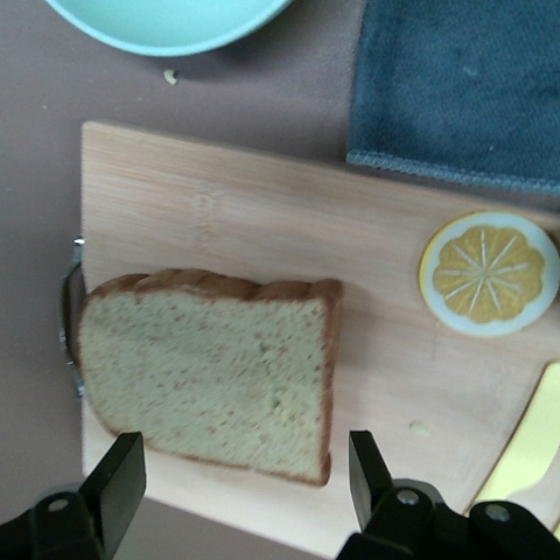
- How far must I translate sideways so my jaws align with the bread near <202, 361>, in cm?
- Left by 2.7 centimeters.
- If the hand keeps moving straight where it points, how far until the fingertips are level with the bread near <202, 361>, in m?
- 0.073 meters.
